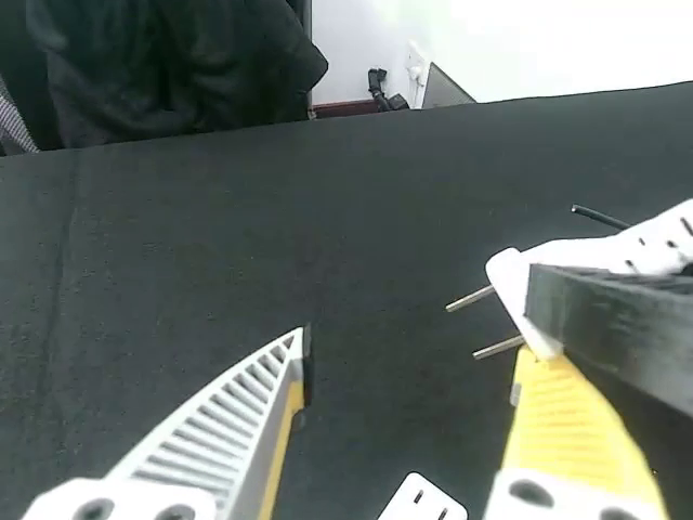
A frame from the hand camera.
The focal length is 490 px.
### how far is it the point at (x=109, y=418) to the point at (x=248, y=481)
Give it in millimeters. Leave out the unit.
223

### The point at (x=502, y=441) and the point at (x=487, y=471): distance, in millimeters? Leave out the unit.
20

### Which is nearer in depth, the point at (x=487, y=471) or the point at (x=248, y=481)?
point at (x=248, y=481)

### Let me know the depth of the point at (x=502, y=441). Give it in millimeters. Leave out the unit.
267

